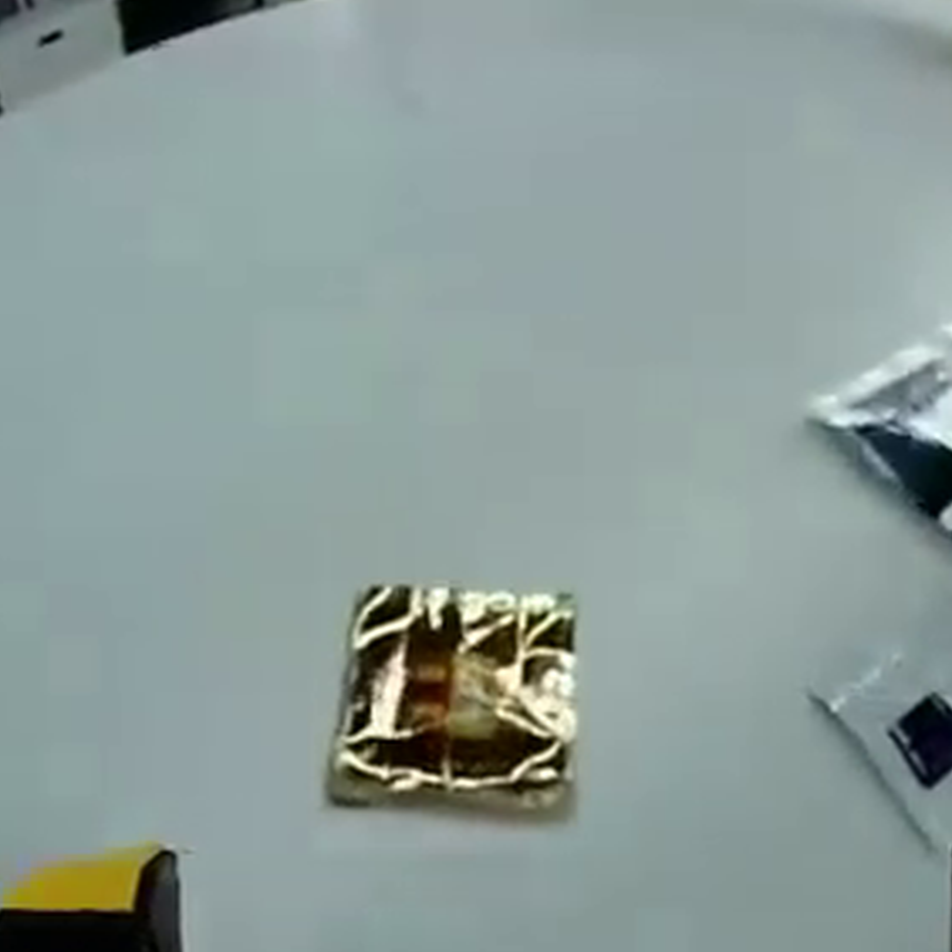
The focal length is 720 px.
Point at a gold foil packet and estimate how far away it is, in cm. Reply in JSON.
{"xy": [457, 697], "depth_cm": 18.6}
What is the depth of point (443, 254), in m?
0.303
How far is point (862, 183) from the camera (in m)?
0.369
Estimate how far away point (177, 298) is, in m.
0.291
